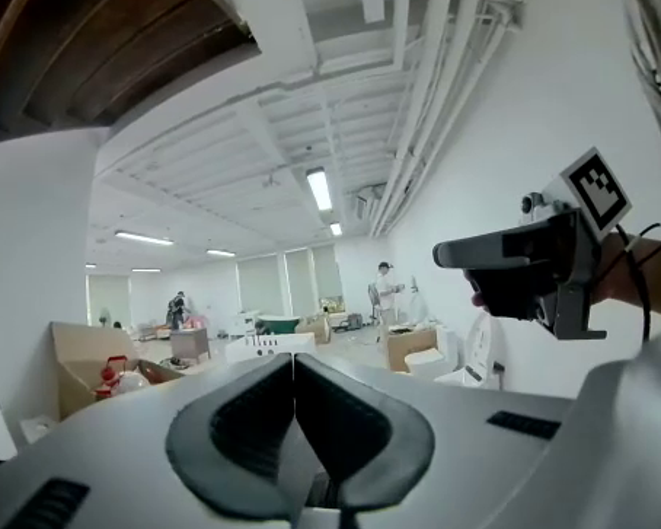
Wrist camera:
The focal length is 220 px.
I want to know how far the spot at column 121, row 184 is from the spot at column 114, row 158.
A. 2.1 m
B. 1.2 m
C. 0.7 m
D. 3.8 m
Answer: C
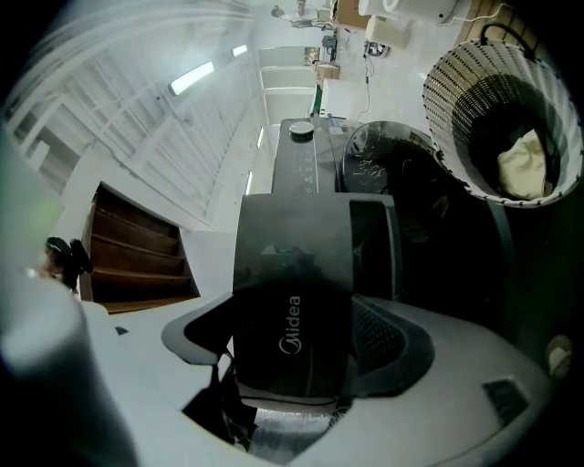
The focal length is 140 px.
I want to know how far the spot at column 345, row 170 is from the spot at column 224, row 204.
A. 3.4 m
B. 11.4 m
C. 6.2 m
D. 1.9 m
Answer: A
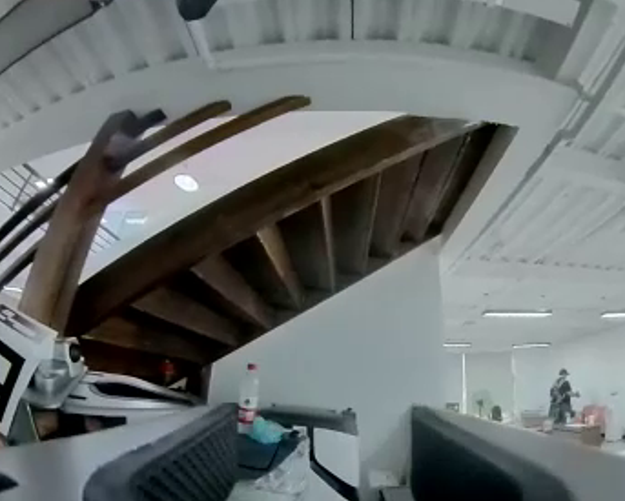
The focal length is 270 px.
I want to know how far the spot at column 285, row 328 is from the spot at column 352, row 396.
A. 0.7 m
B. 0.3 m
C. 0.2 m
Answer: A
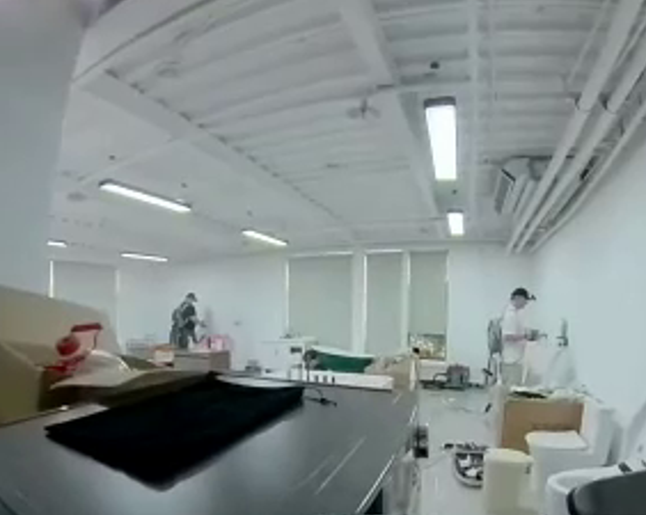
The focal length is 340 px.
I want to know how far the spot at column 46, row 211 is from the spot at column 470, row 234.
A. 3.2 m
B. 4.7 m
C. 2.2 m
D. 6.9 m
Answer: B
